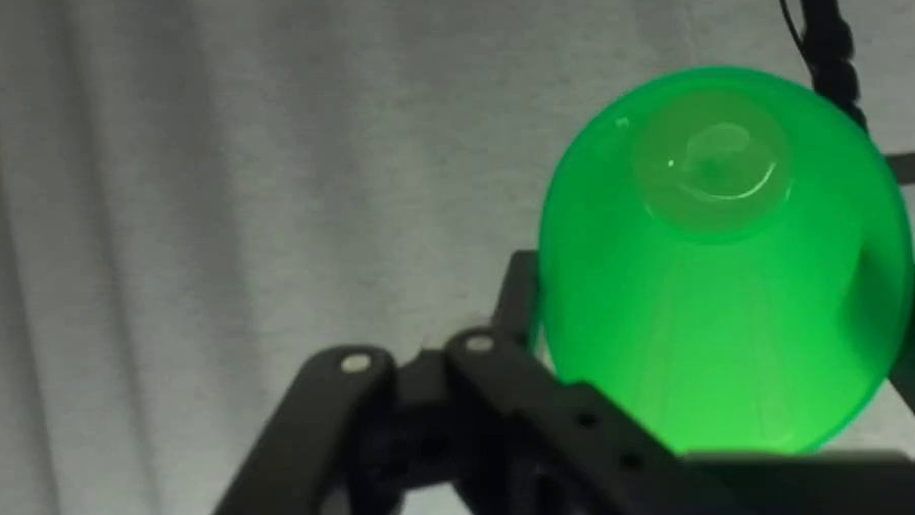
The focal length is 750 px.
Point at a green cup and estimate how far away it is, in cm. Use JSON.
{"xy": [717, 298], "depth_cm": 15.4}
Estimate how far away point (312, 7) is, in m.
1.04
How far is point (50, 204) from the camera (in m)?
1.21
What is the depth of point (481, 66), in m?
0.97
